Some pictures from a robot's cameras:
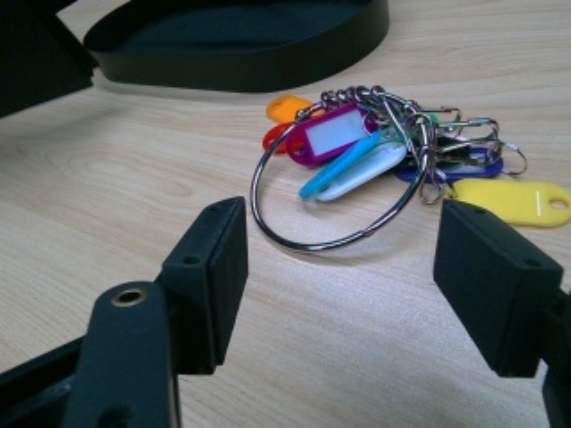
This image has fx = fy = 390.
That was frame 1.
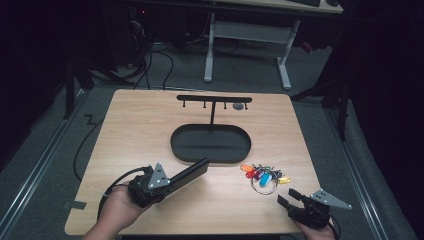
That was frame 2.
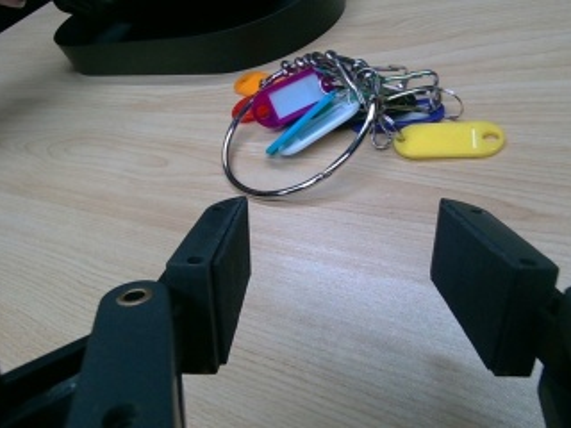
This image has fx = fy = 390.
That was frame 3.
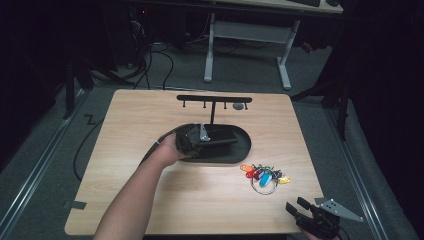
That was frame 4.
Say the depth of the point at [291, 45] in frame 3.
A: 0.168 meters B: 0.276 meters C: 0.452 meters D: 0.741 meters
B
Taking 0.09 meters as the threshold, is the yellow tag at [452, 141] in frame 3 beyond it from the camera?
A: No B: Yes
B
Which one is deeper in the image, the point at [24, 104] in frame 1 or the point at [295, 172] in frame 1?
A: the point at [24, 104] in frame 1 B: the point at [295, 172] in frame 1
A
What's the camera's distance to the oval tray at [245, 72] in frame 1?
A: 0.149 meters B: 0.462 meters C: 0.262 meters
C
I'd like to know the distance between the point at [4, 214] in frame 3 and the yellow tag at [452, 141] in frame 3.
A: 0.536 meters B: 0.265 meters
B
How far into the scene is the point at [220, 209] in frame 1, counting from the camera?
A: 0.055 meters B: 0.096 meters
B
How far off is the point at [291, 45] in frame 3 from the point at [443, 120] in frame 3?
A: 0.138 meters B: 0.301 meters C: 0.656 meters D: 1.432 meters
A
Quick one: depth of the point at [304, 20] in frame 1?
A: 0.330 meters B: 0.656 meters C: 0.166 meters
A
